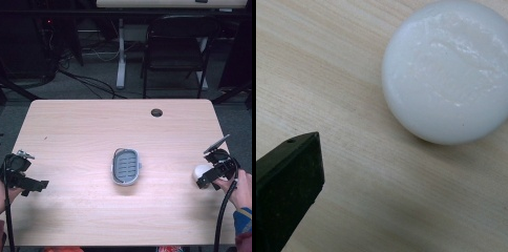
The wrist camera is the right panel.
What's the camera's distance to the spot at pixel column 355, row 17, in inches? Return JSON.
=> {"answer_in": 5.4}
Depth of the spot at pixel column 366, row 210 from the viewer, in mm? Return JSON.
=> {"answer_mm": 152}
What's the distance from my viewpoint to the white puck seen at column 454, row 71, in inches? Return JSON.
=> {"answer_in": 3.7}
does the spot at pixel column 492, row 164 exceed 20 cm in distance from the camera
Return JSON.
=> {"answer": false}
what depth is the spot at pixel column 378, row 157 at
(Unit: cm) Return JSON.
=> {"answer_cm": 14.5}
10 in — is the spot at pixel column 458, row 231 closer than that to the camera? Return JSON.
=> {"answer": true}
